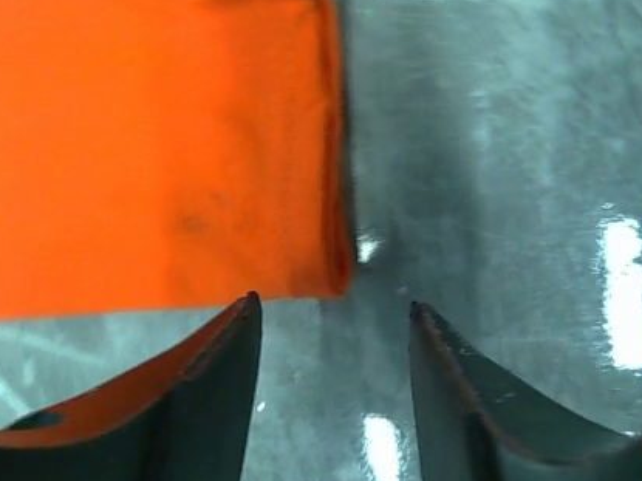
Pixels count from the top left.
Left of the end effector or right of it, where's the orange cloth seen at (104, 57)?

Left, I think.

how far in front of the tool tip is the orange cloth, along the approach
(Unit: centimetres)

The orange cloth: 9.0 cm.

